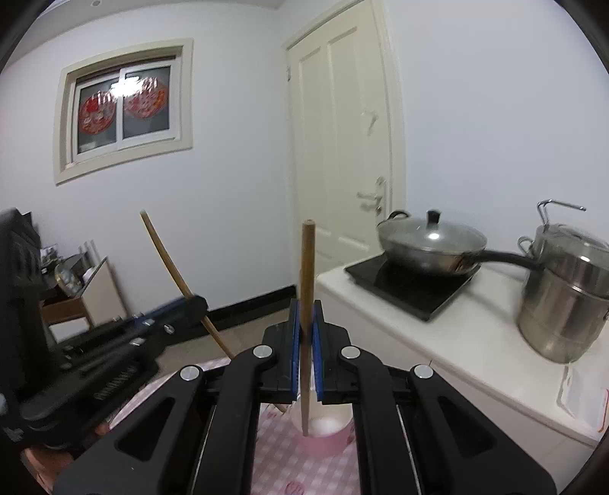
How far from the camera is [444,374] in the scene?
337 millimetres

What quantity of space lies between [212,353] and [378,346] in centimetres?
127.9

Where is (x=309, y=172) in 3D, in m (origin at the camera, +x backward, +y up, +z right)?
(-1.453, 0.484, 0.039)

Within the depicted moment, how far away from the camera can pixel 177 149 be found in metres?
1.25

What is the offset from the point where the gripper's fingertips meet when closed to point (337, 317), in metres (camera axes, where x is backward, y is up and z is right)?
(-0.486, -0.150, 0.093)

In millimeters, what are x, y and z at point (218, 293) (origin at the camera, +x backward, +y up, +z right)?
(-1663, -337, -632)

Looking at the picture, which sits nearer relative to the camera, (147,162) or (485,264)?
(485,264)

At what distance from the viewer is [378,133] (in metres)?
0.91

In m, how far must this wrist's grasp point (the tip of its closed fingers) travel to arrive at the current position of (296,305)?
0.02

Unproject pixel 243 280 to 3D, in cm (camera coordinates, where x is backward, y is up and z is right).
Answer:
(-174.2, -24.7, -45.7)

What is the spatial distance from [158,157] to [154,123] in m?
0.28

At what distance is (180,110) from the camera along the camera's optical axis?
118.7 cm

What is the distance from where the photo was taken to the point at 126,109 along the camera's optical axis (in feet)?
3.40

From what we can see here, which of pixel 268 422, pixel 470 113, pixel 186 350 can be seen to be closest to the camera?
pixel 268 422

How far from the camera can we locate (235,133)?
140.7 cm

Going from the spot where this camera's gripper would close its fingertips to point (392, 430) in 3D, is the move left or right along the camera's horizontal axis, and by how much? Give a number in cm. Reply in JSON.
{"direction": "right", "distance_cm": 2.2}

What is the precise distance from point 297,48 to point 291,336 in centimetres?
177.4

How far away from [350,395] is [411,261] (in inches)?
19.85

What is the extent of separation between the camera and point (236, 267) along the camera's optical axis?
168.4 centimetres

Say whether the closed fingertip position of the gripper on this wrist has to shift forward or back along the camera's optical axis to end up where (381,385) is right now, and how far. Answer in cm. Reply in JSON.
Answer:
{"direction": "back", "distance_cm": 6.7}

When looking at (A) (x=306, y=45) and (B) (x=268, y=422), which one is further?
(A) (x=306, y=45)

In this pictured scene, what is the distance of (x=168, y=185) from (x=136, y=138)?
436 mm

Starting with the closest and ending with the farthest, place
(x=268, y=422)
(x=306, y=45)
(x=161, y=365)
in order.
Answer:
(x=268, y=422) → (x=306, y=45) → (x=161, y=365)

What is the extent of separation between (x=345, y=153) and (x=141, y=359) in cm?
122.3

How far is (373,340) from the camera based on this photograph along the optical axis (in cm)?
50.3

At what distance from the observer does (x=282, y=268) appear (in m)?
1.89
